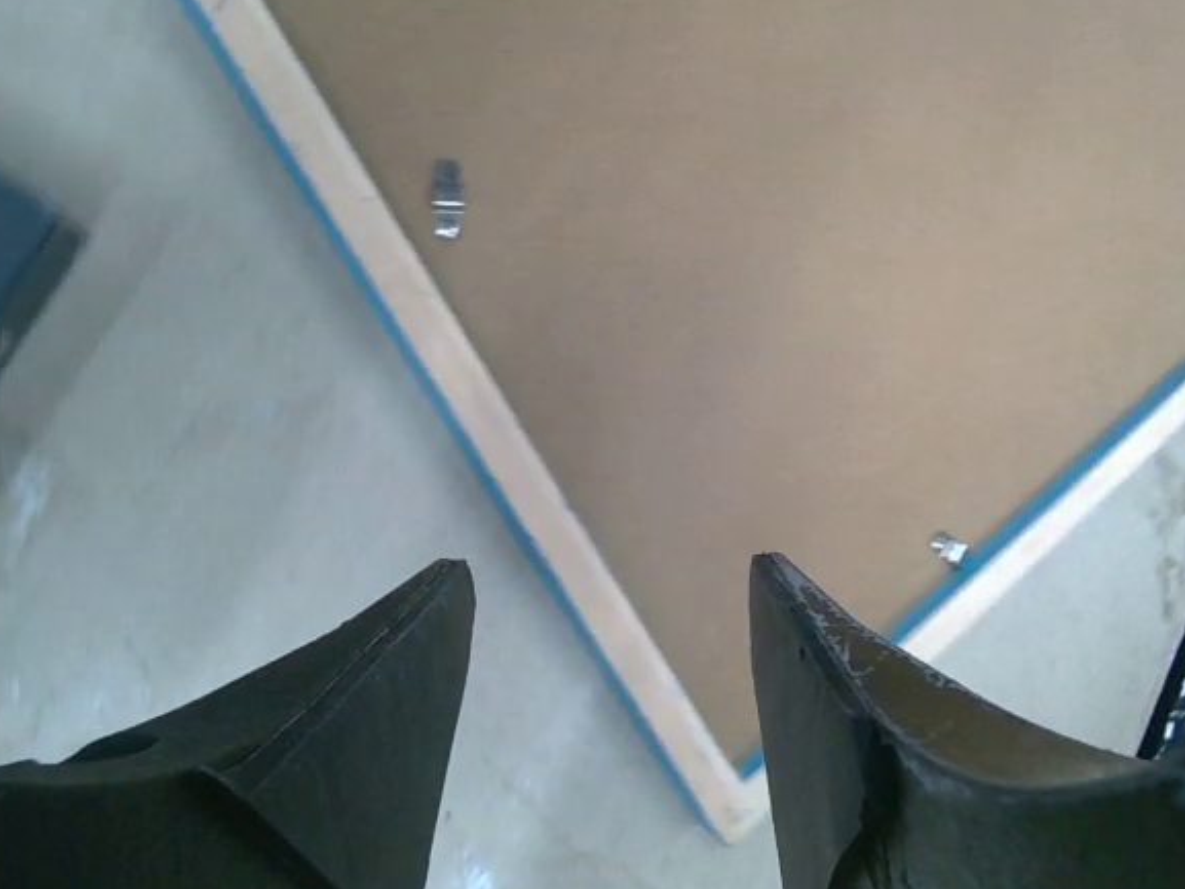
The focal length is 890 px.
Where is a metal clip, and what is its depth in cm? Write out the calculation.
Pixel: (448, 202)
Edge pixels: (447, 159), (447, 239)
Apparent size = 239 - 159 = 80 px
Real size: about 2.3 cm
Distance from the camera = focal length * real size / apparent size = 890 * 2.3 / 80 = 25.6 cm
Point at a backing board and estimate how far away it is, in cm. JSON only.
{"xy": [884, 161], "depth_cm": 31.6}
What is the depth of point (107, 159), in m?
0.222
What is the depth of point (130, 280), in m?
0.225
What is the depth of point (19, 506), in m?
0.216
